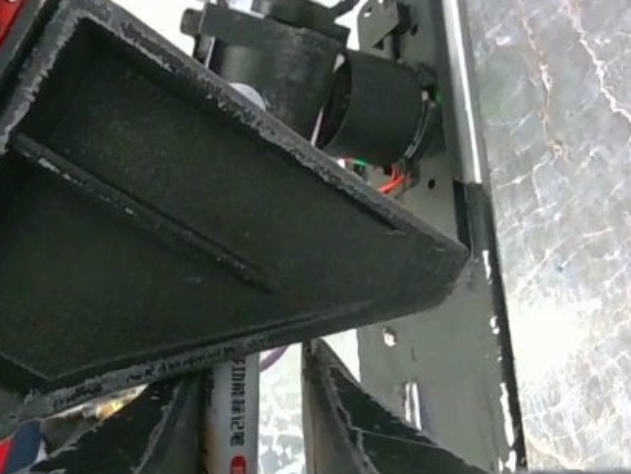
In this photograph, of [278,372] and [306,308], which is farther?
[278,372]

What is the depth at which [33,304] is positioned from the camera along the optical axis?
10.3 centimetres

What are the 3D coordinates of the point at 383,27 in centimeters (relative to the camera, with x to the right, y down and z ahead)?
(4.2, -13.3, 43.6)

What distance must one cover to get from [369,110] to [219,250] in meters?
0.272

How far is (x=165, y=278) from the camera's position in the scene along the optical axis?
4.32 inches

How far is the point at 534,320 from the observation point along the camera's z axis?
32.6cm

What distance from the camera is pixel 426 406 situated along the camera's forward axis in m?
0.376

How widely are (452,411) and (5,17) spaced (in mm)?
318

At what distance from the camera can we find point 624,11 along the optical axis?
1.013 ft

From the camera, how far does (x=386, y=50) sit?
1.428 feet

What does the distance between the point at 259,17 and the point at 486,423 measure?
22.7 centimetres

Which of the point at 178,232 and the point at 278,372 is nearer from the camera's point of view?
the point at 178,232

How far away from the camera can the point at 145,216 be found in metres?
0.106

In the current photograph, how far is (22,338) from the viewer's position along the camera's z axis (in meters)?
0.103

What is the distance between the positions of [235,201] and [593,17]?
26.8cm

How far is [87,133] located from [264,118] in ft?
0.094

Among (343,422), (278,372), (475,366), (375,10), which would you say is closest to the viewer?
(343,422)

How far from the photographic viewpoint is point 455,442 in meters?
0.355

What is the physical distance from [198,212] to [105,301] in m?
0.021

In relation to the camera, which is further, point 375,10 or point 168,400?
point 375,10

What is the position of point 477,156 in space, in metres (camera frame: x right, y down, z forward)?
(0.087, -0.043, 0.373)

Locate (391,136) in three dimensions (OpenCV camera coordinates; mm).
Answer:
(41, -56, 383)

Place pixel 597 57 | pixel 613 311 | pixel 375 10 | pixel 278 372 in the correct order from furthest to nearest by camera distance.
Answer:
pixel 278 372 > pixel 375 10 > pixel 597 57 > pixel 613 311
